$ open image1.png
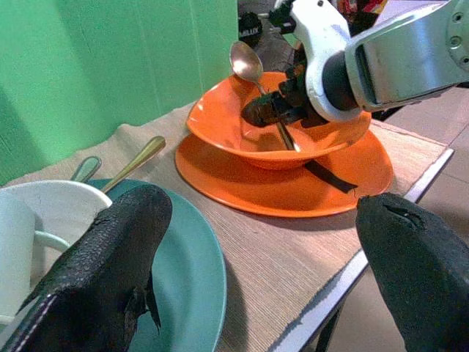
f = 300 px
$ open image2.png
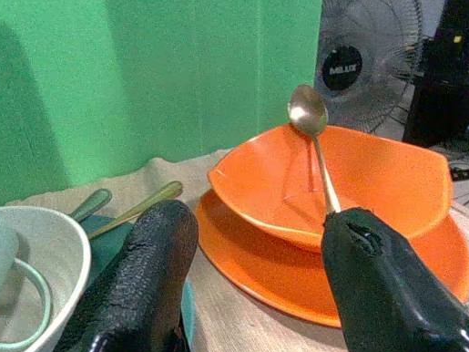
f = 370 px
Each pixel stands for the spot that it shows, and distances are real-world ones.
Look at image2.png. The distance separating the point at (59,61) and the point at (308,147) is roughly twenty-four centimetres.
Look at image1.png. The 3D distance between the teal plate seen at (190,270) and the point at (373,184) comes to eighteen centimetres.
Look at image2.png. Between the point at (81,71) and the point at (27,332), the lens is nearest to the point at (27,332).
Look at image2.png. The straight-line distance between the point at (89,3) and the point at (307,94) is twenty-one centimetres.
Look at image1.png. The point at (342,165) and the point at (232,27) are twenty-seven centimetres apart.
